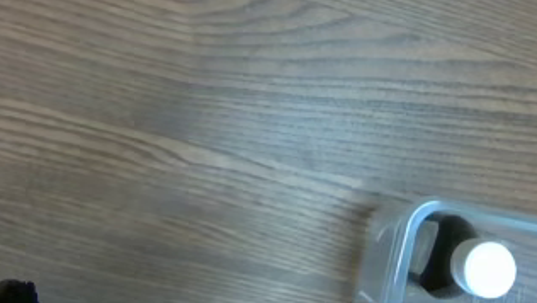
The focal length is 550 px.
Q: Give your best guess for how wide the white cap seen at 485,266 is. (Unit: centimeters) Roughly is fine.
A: Around 3 centimeters across.
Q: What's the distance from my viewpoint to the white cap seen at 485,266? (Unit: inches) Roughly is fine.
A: Maybe 12 inches.
